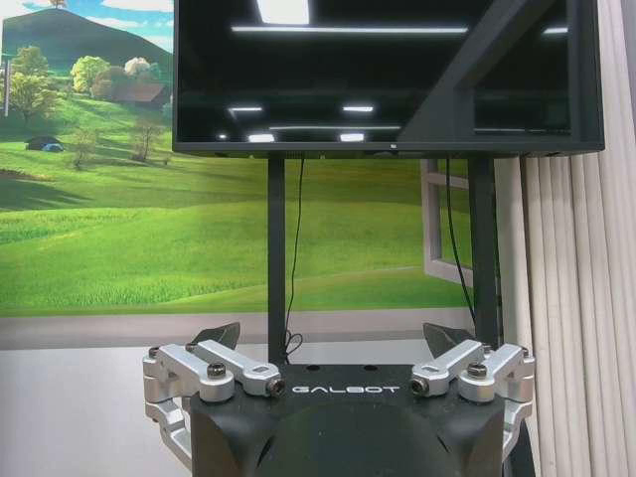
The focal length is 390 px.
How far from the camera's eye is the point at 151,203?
1056mm

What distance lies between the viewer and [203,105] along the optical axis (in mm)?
844

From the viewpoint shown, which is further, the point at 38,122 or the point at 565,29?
the point at 38,122

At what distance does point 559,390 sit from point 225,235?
93.5 centimetres

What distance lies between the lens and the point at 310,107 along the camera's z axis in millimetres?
855

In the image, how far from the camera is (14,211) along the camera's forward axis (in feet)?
3.38

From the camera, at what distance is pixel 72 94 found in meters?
1.06

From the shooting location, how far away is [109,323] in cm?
102.6

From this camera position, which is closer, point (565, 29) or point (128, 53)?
point (565, 29)

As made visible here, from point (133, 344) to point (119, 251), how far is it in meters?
0.25

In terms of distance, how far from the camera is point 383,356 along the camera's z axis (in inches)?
42.12

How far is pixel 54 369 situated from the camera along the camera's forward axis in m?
1.01

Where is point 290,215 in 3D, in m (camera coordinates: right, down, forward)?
(-0.061, -0.074, 1.081)

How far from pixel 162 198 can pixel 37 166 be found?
1.136ft

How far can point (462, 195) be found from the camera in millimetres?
1118

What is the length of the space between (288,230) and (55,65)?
0.79 m

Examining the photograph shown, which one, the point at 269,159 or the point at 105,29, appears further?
the point at 105,29

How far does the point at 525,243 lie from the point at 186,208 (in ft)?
2.93

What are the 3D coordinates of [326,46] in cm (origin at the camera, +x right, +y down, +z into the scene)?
(3.1, -43.9, 86.7)

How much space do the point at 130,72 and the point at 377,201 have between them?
2.564 ft

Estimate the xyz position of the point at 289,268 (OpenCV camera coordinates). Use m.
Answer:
(-0.063, 0.074, 1.067)
